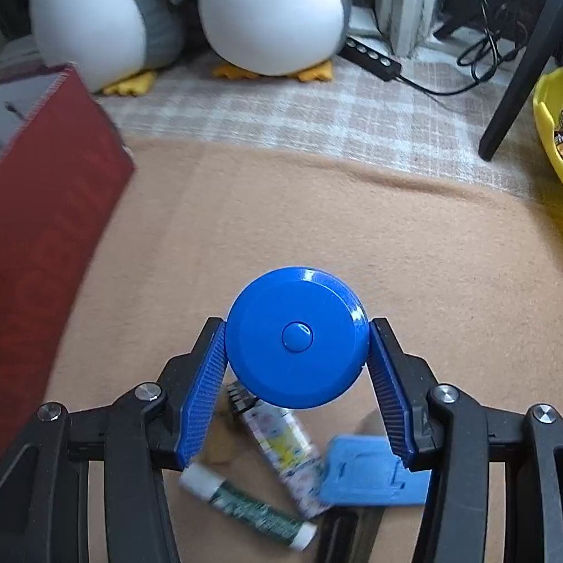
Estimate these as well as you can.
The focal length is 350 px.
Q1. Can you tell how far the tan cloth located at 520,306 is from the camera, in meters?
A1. 0.176 m, roughly.

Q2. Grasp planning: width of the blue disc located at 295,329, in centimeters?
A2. Approximately 4.6 cm.

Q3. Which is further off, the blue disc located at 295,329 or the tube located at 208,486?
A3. The tube is farther.

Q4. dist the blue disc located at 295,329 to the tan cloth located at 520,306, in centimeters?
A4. Approximately 15.4 cm.

